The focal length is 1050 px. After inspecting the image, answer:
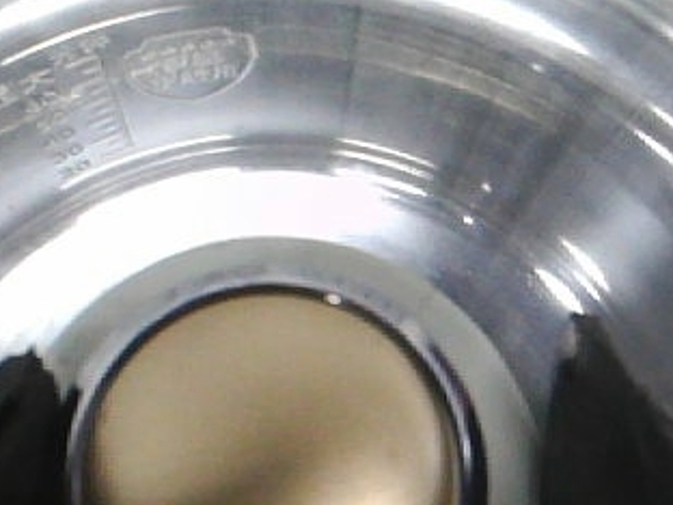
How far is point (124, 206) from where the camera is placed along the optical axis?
9.44 inches

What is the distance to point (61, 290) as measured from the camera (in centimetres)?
23.7

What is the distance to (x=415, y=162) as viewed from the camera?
24.8 centimetres

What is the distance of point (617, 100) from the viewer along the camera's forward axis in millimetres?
215

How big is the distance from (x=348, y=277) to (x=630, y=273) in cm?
12.9

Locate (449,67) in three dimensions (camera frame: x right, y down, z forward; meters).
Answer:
(0.024, -0.039, 0.224)

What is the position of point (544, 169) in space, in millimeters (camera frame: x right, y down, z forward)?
(46, -18, 234)

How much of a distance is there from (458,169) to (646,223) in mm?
44

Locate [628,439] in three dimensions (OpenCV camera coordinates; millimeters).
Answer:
(27, 17, 99)

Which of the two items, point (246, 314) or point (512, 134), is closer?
point (246, 314)

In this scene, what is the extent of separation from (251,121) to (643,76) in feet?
0.281

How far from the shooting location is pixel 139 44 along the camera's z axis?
0.700 ft

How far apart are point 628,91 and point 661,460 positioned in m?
0.133

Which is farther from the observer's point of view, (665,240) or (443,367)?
(665,240)

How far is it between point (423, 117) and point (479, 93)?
0.015 meters

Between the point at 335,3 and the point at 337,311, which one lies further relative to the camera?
the point at 335,3

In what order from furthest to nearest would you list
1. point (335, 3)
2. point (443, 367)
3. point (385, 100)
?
point (385, 100)
point (335, 3)
point (443, 367)

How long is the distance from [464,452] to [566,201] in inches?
5.28

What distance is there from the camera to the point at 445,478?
0.109 metres

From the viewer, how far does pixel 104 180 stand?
234 mm

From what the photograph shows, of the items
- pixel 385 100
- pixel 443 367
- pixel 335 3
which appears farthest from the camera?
pixel 385 100

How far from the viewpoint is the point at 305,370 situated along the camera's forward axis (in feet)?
0.368

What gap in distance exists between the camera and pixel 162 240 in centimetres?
24.4
